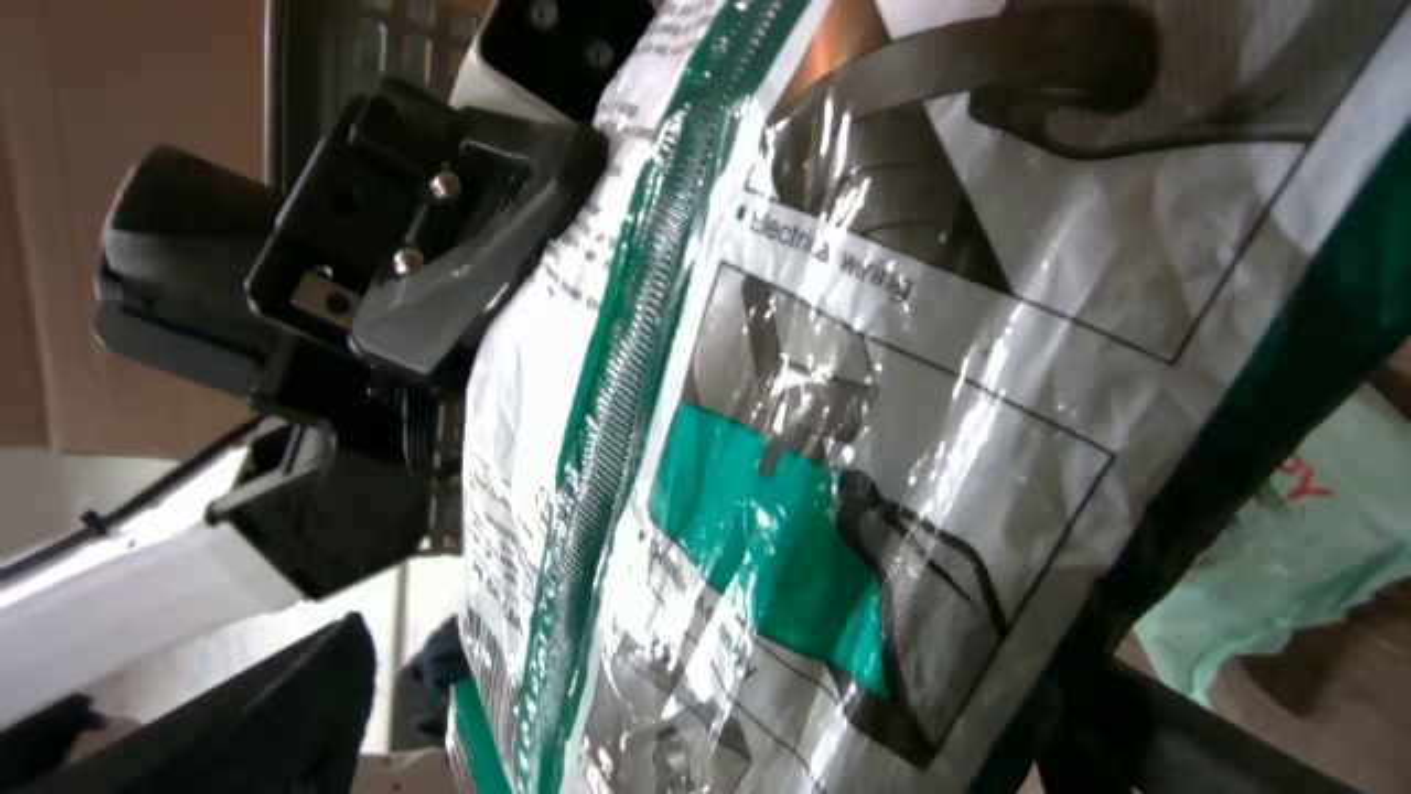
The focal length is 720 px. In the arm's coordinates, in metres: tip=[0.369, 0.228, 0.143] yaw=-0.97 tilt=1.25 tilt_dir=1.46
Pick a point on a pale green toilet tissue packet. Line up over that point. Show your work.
Pale green toilet tissue packet: at (1310, 550)
Spot straight below the gripper: (1353, 626)
Error right in the image: about -0.003 m
Error up in the image: about 0.017 m
Image right, in the arm's axes = (cos(yaw), sin(yaw)) = (cos(-0.97), sin(-0.97)) = (0.565, -0.825)
Image up, in the arm's axes = (-sin(yaw), cos(yaw)) = (0.825, 0.565)
Move = error right * image right + error up * image up = -0.003 * (0.565, -0.825) + 0.017 * (0.825, 0.565) = (0.012, 0.012) m
Target = tip + move = (0.369, 0.228) + (0.012, 0.012) = (0.381, 0.240) m
Distance to move = sqrt(0.012^2 + 0.012^2) = 0.017 m
Lined up already (within 0.02 m)? 0.017 < 0.02, so yes
